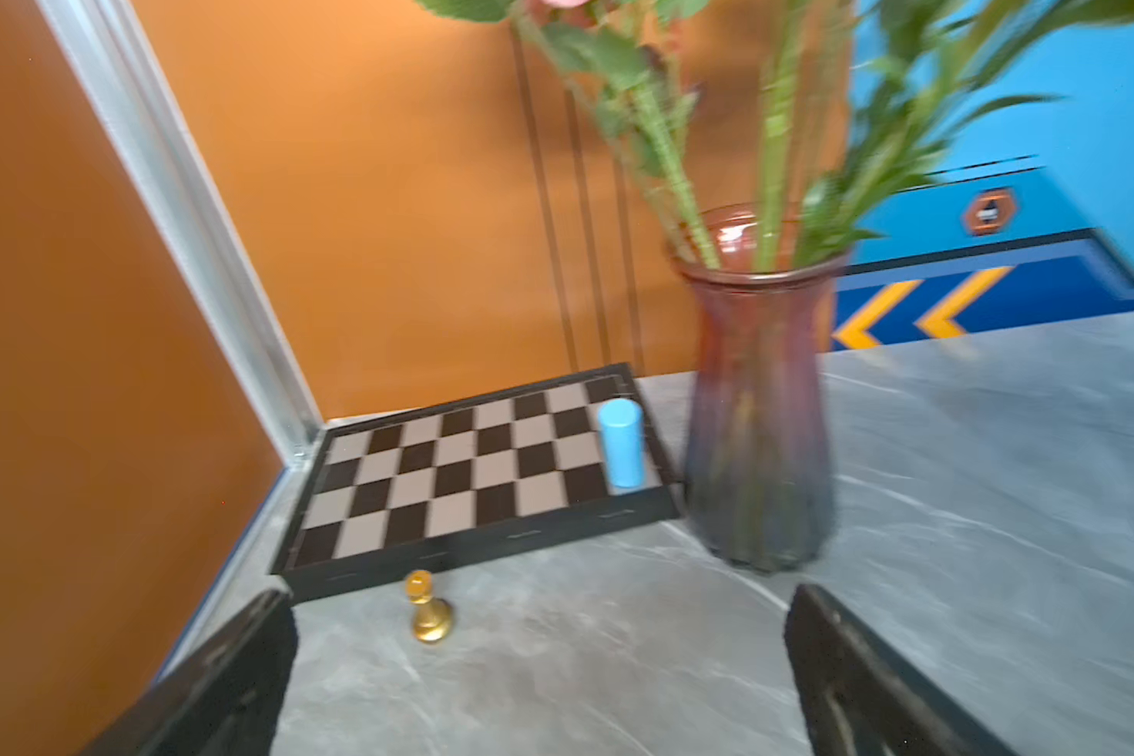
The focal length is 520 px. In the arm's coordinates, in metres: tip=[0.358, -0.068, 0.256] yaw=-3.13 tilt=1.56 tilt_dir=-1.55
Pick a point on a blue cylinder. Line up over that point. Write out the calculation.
Blue cylinder: at (619, 440)
Going straight down, the gripper lands: below the image
Offset right in the image ≈ 0.030 m
Offset up in the image ≈ 0.234 m
Image right, in the arm's axes = (cos(yaw), sin(yaw)) = (cos(-3.13), sin(-3.13)) = (-1.000, -0.012)
Image up, in the arm's axes = (-sin(yaw), cos(yaw)) = (0.012, -1.000)
Move = offset right × image right + offset up × image up = 0.030 × (-1.000, -0.012) + 0.234 × (0.012, -1.000) = (-0.027, -0.234) m
Goal = tip + move = (0.358, -0.068) + (-0.027, -0.234) = (0.331, -0.302) m
Distance to move = √((-0.027)² + (-0.234)²) = 0.236 m
Lined up already (within 0.02 m)? 0.236 ≥ 0.02, so no
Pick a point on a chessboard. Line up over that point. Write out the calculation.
Chessboard: at (461, 478)
Going straight down, the gripper lands: below the image
Offset right in the image ≈ -0.103 m
Offset up in the image ≈ 0.267 m
Image right, in the arm's axes = (cos(yaw), sin(yaw)) = (cos(-3.13), sin(-3.13)) = (-1.000, -0.012)
Image up, in the arm's axes = (-sin(yaw), cos(yaw)) = (0.012, -1.000)
Move = offset right × image right + offset up × image up = -0.103 × (-1.000, -0.012) + 0.267 × (0.012, -1.000) = (0.106, -0.266) m
Goal = tip + move = (0.358, -0.068) + (0.106, -0.266) = (0.464, -0.334) m
Distance to move = √(0.106² + (-0.266)²) = 0.286 m
Lined up already (within 0.02 m)? 0.286 ≥ 0.02, so no
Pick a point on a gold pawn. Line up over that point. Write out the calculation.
Gold pawn: at (430, 609)
Going straight down, the gripper lands: below the image
Offset right in the image ≈ -0.115 m
Offset up in the image ≈ 0.170 m
Image right, in the arm's axes = (cos(yaw), sin(yaw)) = (cos(-3.13), sin(-3.13)) = (-1.000, -0.012)
Image up, in the arm's axes = (-sin(yaw), cos(yaw)) = (0.012, -1.000)
Move = offset right × image right + offset up × image up = -0.115 × (-1.000, -0.012) + 0.170 × (0.012, -1.000) = (0.117, -0.169) m
Goal = tip + move = (0.358, -0.068) + (0.117, -0.169) = (0.475, -0.237) m
Distance to move = √(0.117² + (-0.169)²) = 0.206 m
Lined up already (within 0.02 m)? 0.206 ≥ 0.02, so no
